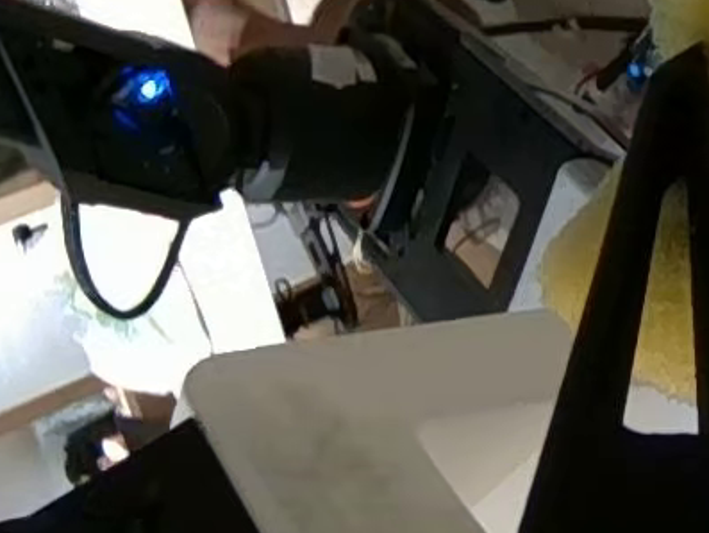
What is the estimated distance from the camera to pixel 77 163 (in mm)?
538

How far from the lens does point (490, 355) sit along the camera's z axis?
0.352 metres

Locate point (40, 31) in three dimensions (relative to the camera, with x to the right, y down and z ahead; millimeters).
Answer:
(-128, -100, 517)

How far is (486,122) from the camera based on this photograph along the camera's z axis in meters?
0.588

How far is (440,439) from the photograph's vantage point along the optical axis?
0.315m

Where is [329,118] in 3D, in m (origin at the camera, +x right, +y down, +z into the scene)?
(-0.011, -0.076, 0.602)

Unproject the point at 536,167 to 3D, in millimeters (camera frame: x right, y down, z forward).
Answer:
(88, -48, 555)

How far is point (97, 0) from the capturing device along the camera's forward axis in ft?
4.694

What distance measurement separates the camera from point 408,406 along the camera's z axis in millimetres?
322

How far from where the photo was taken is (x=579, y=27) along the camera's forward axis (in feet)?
7.149

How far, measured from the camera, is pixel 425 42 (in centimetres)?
62.8

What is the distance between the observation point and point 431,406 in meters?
0.324
